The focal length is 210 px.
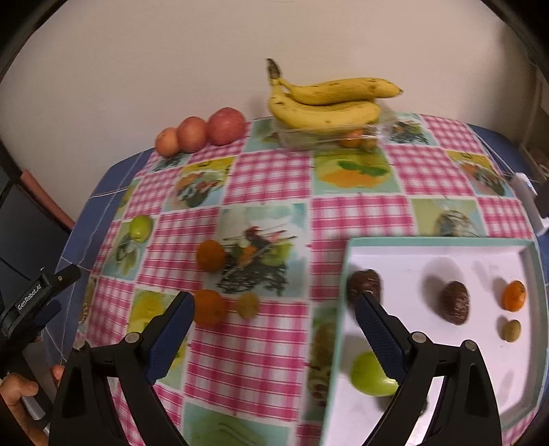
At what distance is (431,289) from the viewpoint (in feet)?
0.547

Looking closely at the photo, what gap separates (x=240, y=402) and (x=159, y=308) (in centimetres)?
15.5

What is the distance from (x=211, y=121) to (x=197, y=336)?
0.372 m

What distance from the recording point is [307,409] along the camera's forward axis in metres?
0.143

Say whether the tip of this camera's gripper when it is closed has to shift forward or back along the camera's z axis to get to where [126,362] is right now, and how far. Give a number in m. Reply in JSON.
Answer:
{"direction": "back", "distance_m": 0.079}

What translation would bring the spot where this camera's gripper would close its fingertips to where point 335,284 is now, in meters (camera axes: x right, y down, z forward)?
(0.062, 0.013, 0.074)

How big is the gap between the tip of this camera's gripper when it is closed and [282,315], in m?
0.083

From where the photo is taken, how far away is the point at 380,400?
0.419 feet

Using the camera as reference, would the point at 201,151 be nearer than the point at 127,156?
Yes

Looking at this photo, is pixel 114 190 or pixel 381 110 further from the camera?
pixel 114 190

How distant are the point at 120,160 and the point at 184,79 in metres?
0.398

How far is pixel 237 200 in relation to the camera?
290mm

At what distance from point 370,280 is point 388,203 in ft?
0.375

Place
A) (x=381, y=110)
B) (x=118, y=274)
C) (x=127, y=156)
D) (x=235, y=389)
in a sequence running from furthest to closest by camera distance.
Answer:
(x=127, y=156) > (x=118, y=274) > (x=381, y=110) > (x=235, y=389)

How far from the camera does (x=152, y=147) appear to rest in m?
0.512

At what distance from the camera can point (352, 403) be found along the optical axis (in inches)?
5.27

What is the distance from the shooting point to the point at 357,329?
0.561ft

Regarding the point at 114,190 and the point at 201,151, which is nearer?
the point at 201,151

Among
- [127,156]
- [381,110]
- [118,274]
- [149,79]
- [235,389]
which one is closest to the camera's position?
[235,389]

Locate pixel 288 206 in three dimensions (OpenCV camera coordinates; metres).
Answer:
(0.018, -0.036, 0.262)

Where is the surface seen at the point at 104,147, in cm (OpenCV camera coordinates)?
(-58.2, -30.3, 50.3)

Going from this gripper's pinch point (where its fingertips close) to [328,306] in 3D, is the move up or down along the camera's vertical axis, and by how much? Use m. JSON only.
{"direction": "down", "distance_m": 0.033}

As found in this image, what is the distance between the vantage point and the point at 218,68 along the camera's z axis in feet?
1.075

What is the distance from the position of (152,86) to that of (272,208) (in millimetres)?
452

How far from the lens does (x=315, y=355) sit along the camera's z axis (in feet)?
0.561

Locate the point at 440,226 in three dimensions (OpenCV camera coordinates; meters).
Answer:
(0.199, -0.011, 0.194)

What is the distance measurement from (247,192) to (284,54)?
0.959 feet
